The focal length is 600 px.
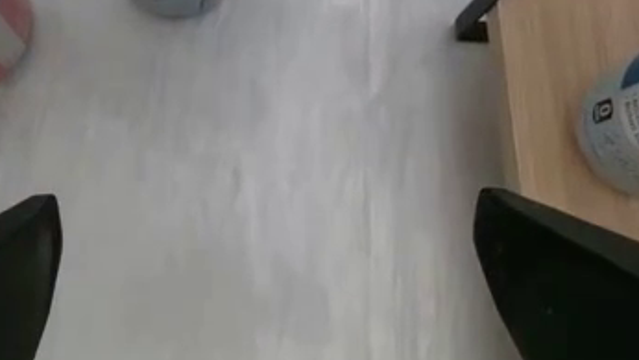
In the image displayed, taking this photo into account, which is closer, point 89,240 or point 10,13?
point 10,13

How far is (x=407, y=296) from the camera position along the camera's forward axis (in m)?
0.297

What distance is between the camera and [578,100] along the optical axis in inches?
10.91

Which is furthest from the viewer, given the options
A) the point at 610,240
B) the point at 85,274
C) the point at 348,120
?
the point at 348,120

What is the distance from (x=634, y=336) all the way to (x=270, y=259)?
0.215 metres

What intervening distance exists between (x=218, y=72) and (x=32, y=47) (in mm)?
97

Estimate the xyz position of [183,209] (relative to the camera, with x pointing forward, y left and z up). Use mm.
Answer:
(286, 65, -14)

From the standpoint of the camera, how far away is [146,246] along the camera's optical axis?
280 millimetres

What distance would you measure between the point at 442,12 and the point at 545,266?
0.249 metres

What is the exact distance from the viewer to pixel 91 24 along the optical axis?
292 mm

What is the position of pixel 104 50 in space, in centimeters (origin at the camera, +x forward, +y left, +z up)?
(29.1, 10.9, 6.5)

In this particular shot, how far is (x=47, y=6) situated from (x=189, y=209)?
0.130 metres

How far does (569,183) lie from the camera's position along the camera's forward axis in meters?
0.270

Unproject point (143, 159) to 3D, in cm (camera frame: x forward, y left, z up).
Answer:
(28.6, 8.6, 1.0)

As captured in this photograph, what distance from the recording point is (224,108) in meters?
0.297

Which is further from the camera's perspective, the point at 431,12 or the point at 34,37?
the point at 431,12

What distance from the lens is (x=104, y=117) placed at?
28.6 centimetres

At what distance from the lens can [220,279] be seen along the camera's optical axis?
0.284m

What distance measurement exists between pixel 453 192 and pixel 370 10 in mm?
101

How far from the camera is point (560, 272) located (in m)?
0.095

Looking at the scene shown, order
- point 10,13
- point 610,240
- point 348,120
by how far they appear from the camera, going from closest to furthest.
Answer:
point 610,240
point 10,13
point 348,120

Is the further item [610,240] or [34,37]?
[34,37]
